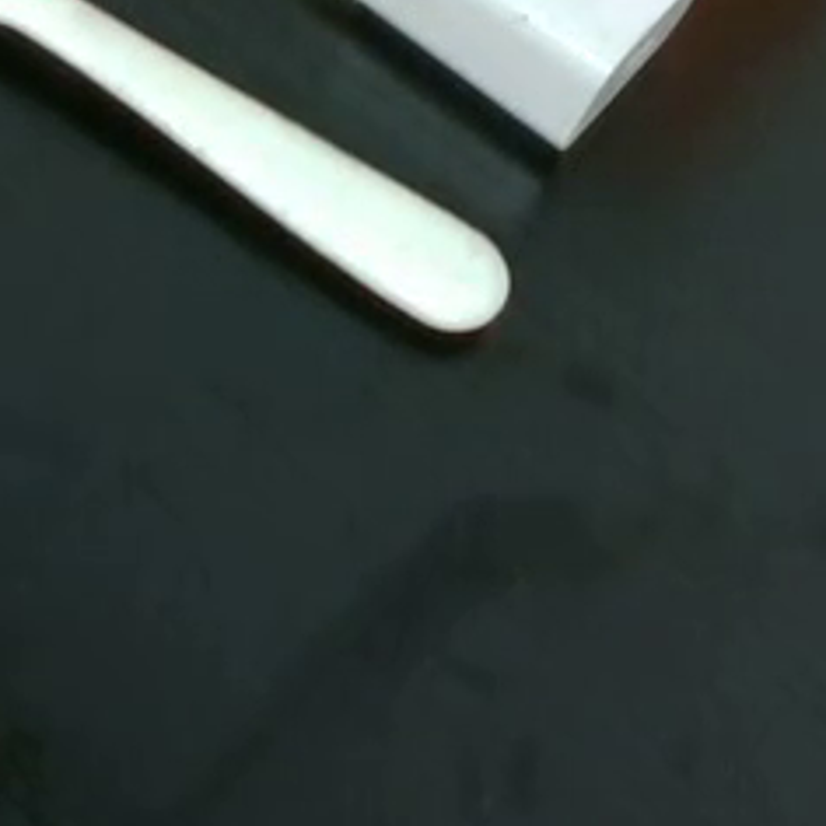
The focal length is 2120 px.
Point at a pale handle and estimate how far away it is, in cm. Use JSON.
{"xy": [355, 218], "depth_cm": 39.0}
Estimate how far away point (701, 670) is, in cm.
36.5
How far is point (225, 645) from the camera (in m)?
0.347
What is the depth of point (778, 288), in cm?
41.0
